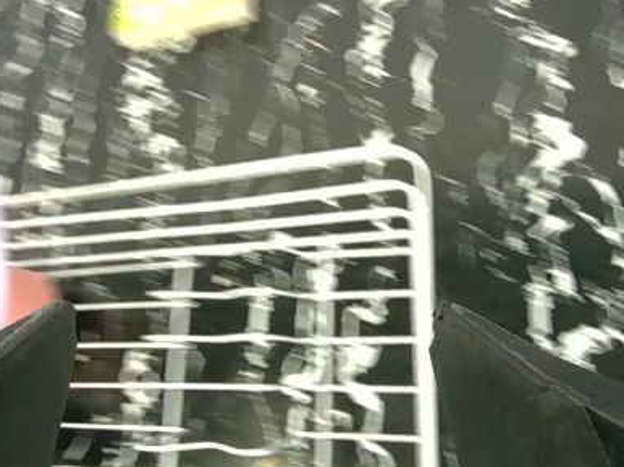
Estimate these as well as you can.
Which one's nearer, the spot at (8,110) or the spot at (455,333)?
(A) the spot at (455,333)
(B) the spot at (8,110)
(A) the spot at (455,333)
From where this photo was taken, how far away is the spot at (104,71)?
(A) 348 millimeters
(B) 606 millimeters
(B) 606 millimeters
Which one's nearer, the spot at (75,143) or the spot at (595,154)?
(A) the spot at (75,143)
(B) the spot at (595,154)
(B) the spot at (595,154)
